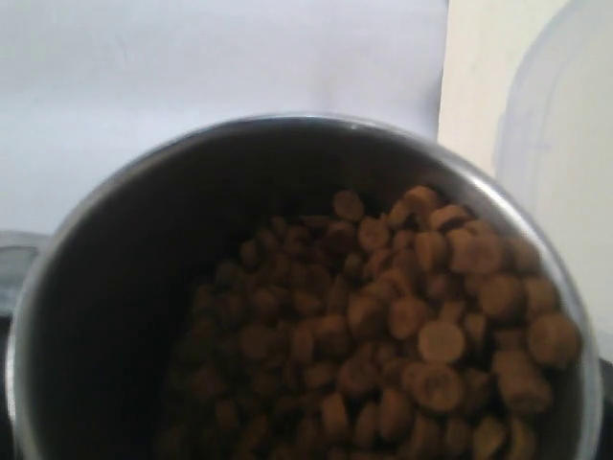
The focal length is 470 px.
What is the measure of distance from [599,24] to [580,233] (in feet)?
0.424

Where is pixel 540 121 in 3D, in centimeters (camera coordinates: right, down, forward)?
(16.7, -6.2, 33.6)

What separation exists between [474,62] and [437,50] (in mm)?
44

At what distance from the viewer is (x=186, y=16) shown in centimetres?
33.7

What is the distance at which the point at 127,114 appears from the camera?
0.340 metres

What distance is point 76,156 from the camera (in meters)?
0.336

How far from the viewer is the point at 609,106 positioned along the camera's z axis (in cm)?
28.6

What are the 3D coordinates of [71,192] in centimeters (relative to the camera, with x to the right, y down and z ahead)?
(-16.7, -1.2, 34.0)

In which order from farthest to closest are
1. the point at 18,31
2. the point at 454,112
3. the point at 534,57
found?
the point at 454,112, the point at 534,57, the point at 18,31

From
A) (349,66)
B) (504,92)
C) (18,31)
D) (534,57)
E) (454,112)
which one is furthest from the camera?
(454,112)

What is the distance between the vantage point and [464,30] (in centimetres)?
41.1

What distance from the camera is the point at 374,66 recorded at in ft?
1.339

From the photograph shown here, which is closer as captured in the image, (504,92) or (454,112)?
(504,92)

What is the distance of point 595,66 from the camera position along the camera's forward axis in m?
0.293

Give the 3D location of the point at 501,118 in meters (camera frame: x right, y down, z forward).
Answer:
(0.155, -0.071, 0.372)

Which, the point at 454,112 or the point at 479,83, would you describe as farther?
the point at 454,112

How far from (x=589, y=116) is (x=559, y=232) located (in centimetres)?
7.8

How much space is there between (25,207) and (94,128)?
0.072m

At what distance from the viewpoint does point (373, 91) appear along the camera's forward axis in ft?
1.361

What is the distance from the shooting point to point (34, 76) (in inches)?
12.49

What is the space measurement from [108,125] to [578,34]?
1.049 feet

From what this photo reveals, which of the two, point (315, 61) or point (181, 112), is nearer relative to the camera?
point (181, 112)

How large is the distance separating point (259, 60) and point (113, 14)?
0.344ft
